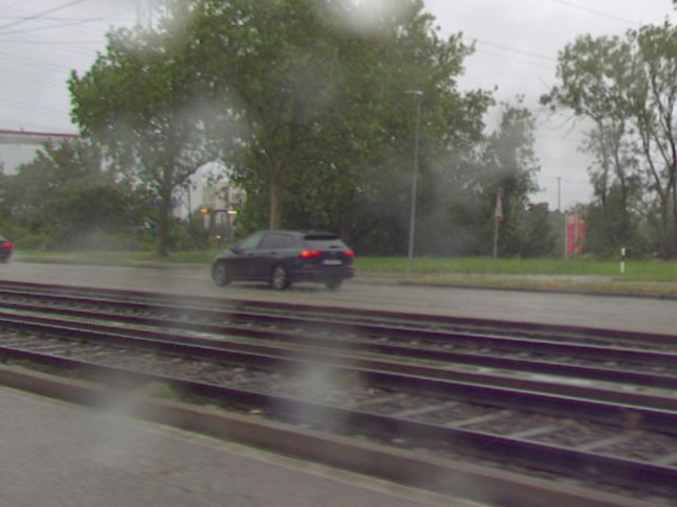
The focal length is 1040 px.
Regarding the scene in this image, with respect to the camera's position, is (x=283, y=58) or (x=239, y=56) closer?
(x=283, y=58)

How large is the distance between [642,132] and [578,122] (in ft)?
19.6

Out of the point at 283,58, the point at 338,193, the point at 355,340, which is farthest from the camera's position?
the point at 338,193

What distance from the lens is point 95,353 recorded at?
1457 centimetres

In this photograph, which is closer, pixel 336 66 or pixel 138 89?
pixel 336 66

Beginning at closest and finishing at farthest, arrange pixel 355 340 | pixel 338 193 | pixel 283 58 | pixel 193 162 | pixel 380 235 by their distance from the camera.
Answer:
pixel 355 340 < pixel 283 58 < pixel 193 162 < pixel 338 193 < pixel 380 235

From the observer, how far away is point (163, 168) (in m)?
50.7

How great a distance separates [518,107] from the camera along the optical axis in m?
63.9

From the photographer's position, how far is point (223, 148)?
4865 centimetres

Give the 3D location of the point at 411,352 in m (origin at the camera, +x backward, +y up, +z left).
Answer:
(-14.00, -1.27, -0.98)

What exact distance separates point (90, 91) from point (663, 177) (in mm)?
33654

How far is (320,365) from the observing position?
38.8 ft

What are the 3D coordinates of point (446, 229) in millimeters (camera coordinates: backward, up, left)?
(-76958, 1667, -7867)

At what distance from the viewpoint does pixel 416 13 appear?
4426 cm

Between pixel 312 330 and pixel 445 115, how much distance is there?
106ft

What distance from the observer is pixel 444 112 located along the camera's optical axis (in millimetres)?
46407

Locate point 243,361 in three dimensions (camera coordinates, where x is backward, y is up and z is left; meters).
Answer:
(-12.01, -1.14, 0.99)

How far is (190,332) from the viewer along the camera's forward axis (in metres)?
16.0

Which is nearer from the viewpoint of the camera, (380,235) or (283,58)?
(283,58)

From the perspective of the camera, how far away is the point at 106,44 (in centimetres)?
5143

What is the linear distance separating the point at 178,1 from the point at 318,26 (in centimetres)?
613

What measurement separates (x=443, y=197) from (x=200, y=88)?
24236mm

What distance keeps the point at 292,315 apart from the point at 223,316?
1.84 m
